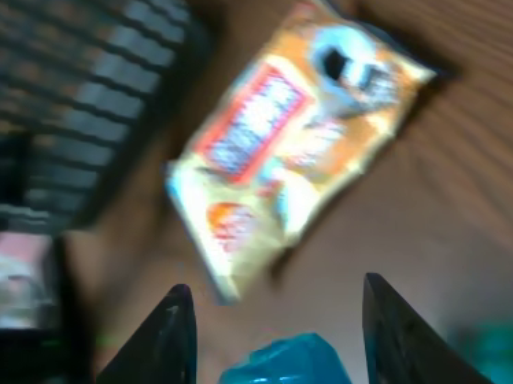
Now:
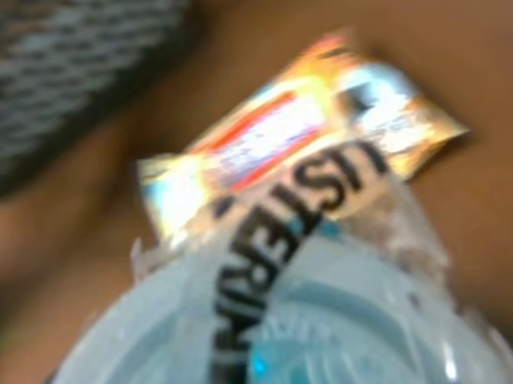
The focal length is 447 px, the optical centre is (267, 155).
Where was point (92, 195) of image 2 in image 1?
[154, 205]
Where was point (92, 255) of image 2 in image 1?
[160, 257]
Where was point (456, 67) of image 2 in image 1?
[434, 3]
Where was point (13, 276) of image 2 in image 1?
[110, 285]
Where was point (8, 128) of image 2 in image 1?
[75, 163]
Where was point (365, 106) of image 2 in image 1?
[340, 72]
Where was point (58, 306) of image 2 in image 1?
[142, 305]
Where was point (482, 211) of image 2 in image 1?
[470, 150]
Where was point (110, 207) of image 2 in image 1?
[167, 213]
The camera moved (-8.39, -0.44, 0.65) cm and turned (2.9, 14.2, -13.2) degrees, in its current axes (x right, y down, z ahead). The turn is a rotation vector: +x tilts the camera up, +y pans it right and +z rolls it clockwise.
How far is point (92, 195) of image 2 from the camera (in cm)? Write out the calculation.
Match in image 1: (154, 205)
Lens distortion: small
Without the rotation = (154, 205) rotated by (-2.9, -14.2, 13.2) degrees = (13, 191)
Parallax in x = 13 - 92 = -79 px
Pixels from centre = 13 - 267 = -254 px
Depth = (focal length * move right - pixels from centre * move ahead) / parallax = (447 * (-8.39) - (-254) * 0.65) / (-79) = (-3750.33 - (-165.1)) / (-79) = -3585.23 / (-79) = 45.4 cm
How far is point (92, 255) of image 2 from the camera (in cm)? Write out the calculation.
Match in image 1: (160, 257)
Lens distortion: small
Without the rotation = (160, 257) rotated by (-2.9, -14.2, 13.2) degrees = (5, 249)
Parallax in x = 5 - 92 = -87 px
Pixels from centre = 5 - 267 = -262 px
Depth = (focal length * move right - pixels from centre * move ahead) / parallax = (447 * (-8.39) - (-262) * 0.65) / (-87) = (-3750.33 - (-170.3)) / (-87) = -3580.03 / (-87) = 41.1 cm
